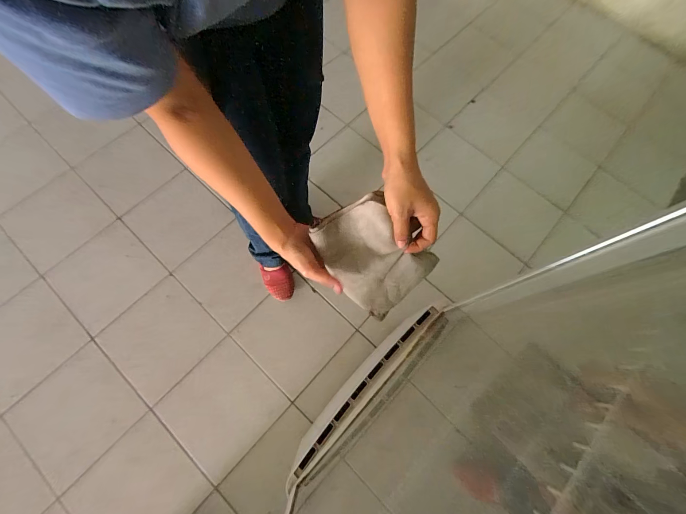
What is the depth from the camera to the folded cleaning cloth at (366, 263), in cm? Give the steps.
Opposite edges: (334, 212), (406, 296)
True span parallel to the image plane ≈ 16.8 cm
Apparent span = √((406 − 334)² + (296 − 212)²) = 111 px
Focal length ≈ 300 px
Distance from the camera = focal length × true span ÷ apparent span = 300 × 16.8 ÷ 111 = 45.4 cm
